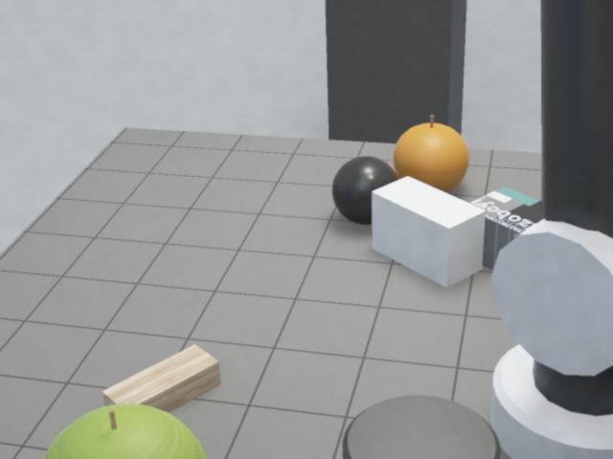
the ball near x=360, y=186 range from camera (cm) = 73.4
far object pixel x=519, y=442 vs pixel x=52, y=376 = pixel x=52, y=376
depth to pixel x=348, y=217 (cm) = 75.2
which nearer the block near x=428, y=230 vs pixel x=533, y=57 = block near x=428, y=230
estimated depth of pixel x=335, y=332 (cm) = 64.1
measured depth of pixel x=151, y=250 (cm) = 74.4
the block near x=428, y=230 → pixel x=335, y=332 length (cm) = 9.9
pixel x=378, y=149 z-depth (cm) = 88.8
